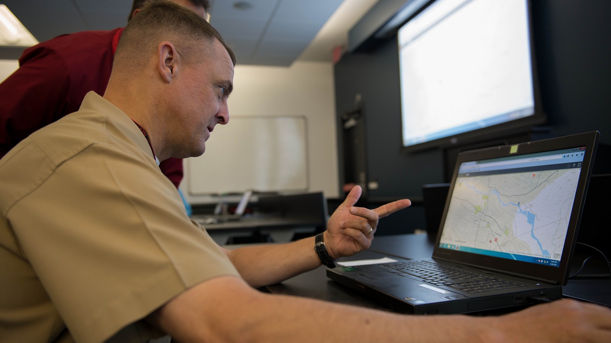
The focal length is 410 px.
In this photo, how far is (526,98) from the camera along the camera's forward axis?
237 cm

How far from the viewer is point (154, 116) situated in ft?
2.60

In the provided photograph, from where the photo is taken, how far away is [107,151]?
544 mm

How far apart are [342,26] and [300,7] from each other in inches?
49.6

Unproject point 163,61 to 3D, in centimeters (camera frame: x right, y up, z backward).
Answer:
(-27, 21, -79)

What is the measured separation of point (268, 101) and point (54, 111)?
4835mm

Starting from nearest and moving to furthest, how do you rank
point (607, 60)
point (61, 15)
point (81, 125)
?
point (81, 125)
point (607, 60)
point (61, 15)

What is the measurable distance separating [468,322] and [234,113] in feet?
18.6

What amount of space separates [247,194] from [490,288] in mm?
3602

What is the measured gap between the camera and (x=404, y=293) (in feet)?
2.22

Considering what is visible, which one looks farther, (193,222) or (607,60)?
(607,60)

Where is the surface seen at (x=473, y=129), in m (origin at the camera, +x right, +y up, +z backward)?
(1.16, 0.29, -2.85)

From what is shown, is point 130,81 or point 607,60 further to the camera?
point 607,60

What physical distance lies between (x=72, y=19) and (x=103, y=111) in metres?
3.59

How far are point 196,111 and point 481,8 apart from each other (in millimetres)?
2481

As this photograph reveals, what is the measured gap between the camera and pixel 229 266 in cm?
53

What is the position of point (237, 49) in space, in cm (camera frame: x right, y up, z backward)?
(-80, 143, -486)

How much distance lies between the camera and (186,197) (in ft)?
18.9

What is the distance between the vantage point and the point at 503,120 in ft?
8.40

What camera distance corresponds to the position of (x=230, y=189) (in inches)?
230

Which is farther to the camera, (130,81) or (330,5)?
(330,5)

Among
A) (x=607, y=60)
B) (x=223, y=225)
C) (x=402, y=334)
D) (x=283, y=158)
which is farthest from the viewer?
(x=283, y=158)

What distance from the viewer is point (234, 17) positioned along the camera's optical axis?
398 centimetres
